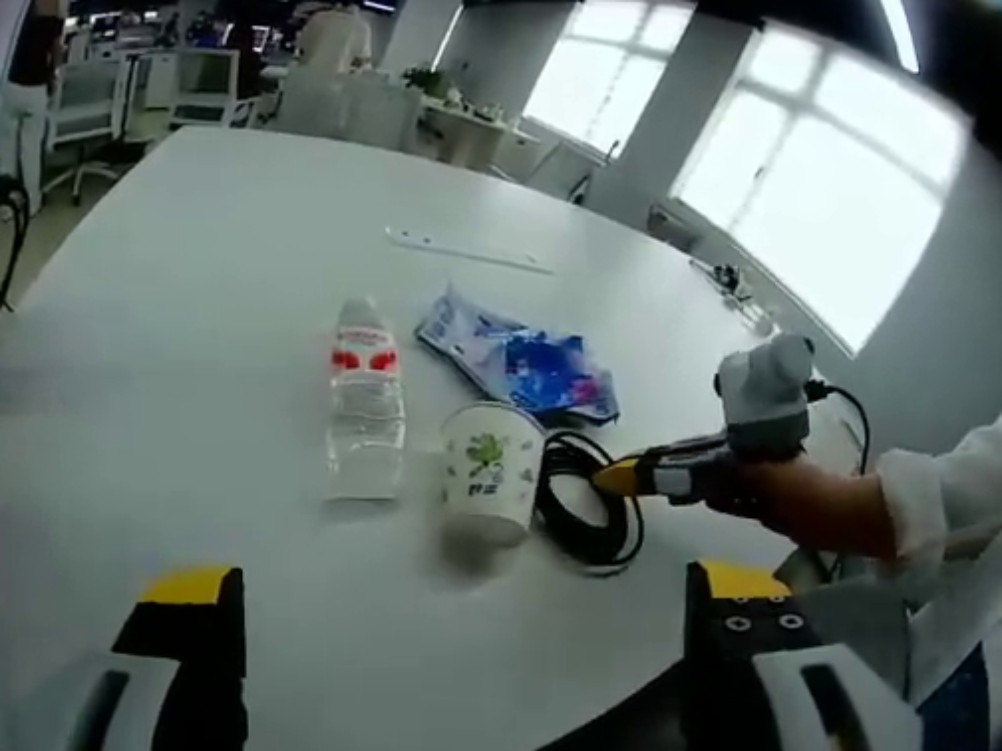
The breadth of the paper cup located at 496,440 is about 2 inches.
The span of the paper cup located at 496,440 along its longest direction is 4 inches.
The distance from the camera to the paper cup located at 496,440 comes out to 10 inches.
